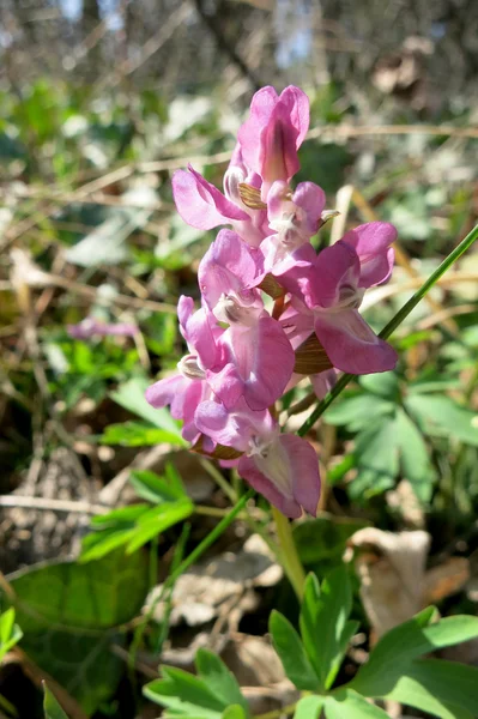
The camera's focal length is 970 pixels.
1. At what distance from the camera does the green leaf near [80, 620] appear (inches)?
8.5 in
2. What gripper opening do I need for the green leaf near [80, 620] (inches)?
1.1 in
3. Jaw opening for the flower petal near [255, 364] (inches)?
0.4 in
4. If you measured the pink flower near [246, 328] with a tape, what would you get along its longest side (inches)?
1.1 in
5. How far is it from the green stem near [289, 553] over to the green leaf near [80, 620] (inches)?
2.7 in
